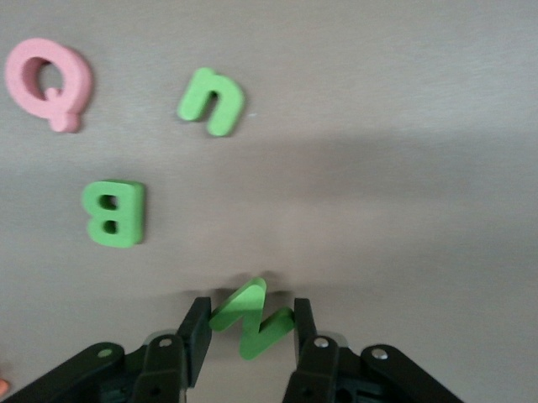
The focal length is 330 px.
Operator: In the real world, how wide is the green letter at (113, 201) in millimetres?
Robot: 25mm
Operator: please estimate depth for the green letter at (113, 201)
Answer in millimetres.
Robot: 157mm
